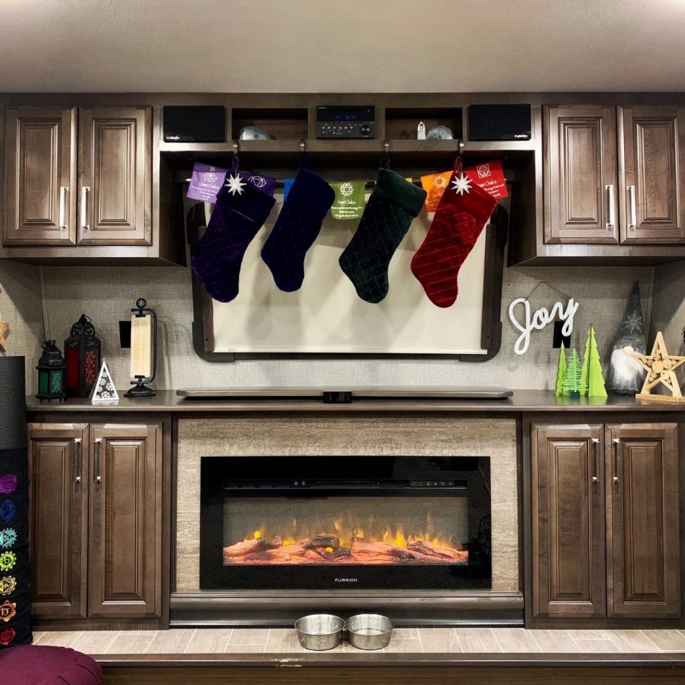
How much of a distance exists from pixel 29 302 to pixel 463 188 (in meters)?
2.07

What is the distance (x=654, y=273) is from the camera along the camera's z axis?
2.82 meters

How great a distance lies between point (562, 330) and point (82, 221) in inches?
88.9

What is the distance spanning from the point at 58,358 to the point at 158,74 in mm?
1277

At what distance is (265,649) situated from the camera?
2.14 meters

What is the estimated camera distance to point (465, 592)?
7.63 feet

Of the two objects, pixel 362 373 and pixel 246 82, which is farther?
pixel 362 373

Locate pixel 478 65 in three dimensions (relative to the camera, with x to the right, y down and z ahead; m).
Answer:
(0.54, -1.10, 2.25)

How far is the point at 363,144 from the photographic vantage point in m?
2.42

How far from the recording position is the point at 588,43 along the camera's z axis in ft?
6.88

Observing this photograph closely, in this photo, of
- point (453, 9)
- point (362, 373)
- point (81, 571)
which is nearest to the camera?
point (453, 9)

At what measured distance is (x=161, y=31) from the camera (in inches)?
79.4

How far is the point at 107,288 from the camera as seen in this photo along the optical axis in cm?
284

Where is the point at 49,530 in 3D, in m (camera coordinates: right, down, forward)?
(-1.18, 0.76, 2.29)

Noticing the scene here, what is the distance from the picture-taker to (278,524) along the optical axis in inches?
95.4

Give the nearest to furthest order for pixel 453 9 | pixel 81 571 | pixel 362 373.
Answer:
pixel 453 9 < pixel 81 571 < pixel 362 373

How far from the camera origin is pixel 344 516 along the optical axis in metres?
2.42

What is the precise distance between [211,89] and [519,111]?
1322mm

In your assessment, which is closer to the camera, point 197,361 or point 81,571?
point 81,571

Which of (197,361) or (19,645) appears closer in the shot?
(19,645)

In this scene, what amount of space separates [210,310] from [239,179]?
0.67 m

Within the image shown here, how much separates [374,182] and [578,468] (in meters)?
1.48

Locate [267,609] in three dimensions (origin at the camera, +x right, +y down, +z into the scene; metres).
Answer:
(-0.31, 1.09, 2.31)
